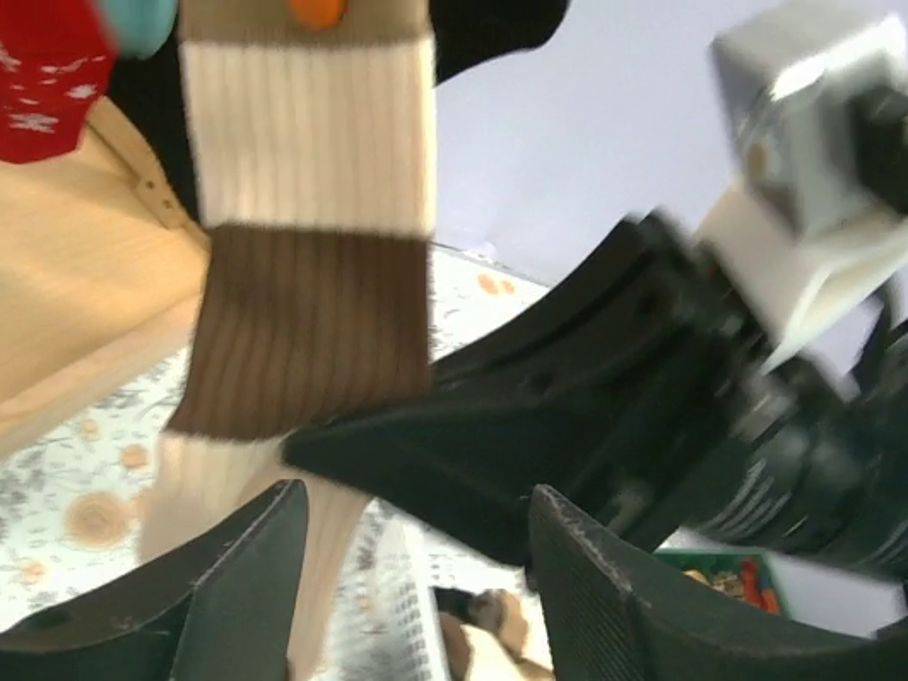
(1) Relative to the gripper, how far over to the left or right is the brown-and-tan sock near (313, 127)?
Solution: Left by 2.6 cm.
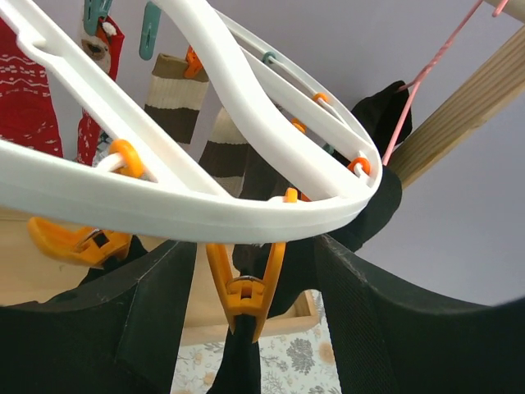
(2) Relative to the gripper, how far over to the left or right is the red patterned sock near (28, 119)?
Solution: Left by 25.2 cm.
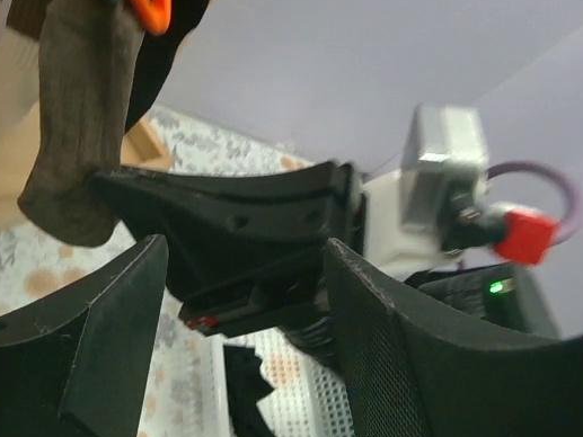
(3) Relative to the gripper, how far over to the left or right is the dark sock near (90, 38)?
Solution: Left by 7.2 cm.
